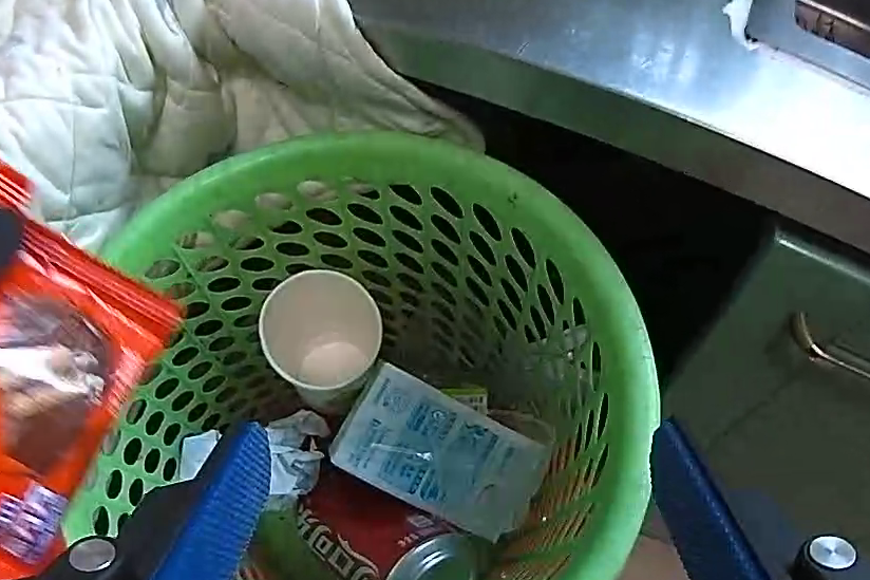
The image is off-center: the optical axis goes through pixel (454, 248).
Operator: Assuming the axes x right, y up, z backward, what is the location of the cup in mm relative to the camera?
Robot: (-78, -40, -372)
